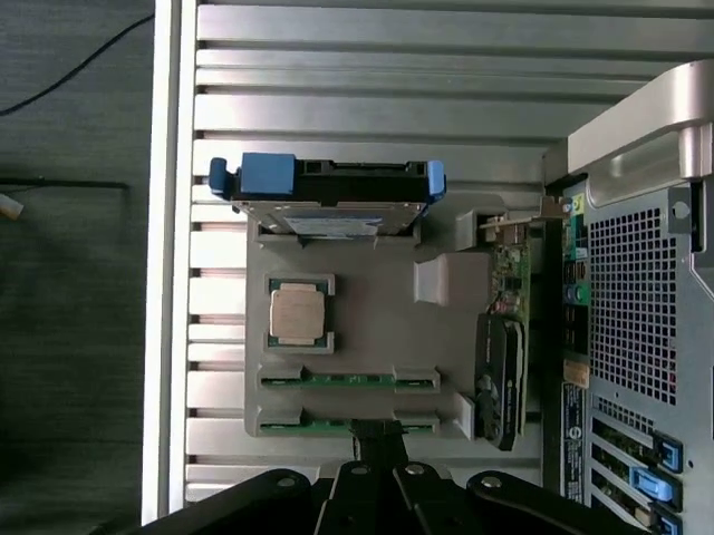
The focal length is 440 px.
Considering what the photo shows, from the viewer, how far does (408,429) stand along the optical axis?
1.137 feet

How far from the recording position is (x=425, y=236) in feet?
1.220

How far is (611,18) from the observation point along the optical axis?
1.269 ft

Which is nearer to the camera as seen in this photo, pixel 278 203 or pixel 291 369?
pixel 278 203

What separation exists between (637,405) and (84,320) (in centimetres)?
133.2

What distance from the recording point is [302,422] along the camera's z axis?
35.4 centimetres

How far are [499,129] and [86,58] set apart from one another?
1352 millimetres

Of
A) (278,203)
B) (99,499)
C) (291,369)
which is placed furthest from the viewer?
(99,499)

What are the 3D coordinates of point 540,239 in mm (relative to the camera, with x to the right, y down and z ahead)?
(159, -29, 378)

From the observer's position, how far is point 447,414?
1.202ft

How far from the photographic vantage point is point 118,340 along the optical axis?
1211mm

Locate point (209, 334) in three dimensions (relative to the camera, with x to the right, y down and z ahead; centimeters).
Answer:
(-12.6, 5.3, 37.6)

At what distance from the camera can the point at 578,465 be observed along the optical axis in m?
0.358

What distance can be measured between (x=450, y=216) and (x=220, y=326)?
8.54 inches

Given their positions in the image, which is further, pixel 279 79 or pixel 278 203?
pixel 279 79

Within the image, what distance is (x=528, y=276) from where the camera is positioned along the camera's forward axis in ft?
0.961

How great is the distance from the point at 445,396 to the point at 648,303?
16.9cm

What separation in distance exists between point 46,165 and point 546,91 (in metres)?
1.366

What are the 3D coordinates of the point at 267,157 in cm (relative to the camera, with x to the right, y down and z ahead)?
(-4.4, -5.7, 21.9)

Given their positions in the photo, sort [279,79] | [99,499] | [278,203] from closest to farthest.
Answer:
[278,203], [279,79], [99,499]

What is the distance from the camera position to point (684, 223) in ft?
0.742

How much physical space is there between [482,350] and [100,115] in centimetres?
133.3

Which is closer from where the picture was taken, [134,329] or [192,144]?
[192,144]
